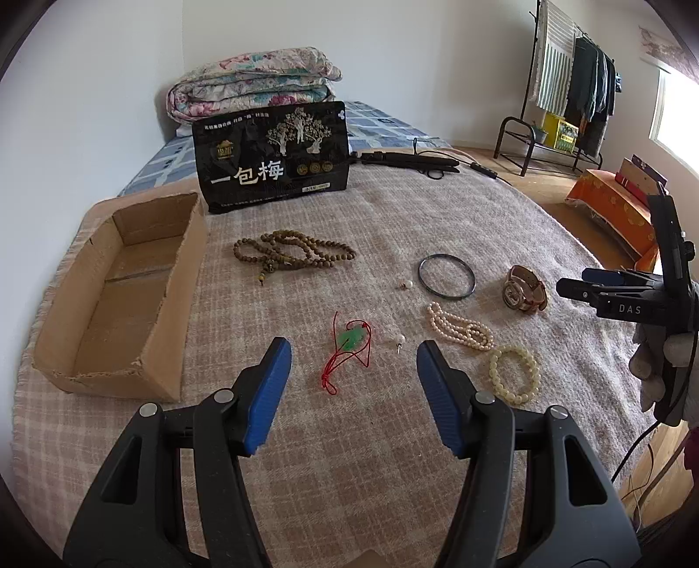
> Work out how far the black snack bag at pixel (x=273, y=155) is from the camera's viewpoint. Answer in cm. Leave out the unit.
36.6
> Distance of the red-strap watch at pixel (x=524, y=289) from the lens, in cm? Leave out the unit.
27.5
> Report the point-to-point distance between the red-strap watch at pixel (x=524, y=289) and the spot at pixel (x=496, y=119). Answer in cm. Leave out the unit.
222.2
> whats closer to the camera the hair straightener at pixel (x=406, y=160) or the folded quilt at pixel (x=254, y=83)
hair straightener
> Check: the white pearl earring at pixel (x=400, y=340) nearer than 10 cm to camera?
no
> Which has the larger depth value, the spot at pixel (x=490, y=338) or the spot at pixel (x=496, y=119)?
spot at pixel (x=496, y=119)
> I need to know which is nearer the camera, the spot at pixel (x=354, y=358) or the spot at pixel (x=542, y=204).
spot at pixel (x=354, y=358)
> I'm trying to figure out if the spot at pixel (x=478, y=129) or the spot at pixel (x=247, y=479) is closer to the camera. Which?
spot at pixel (x=247, y=479)
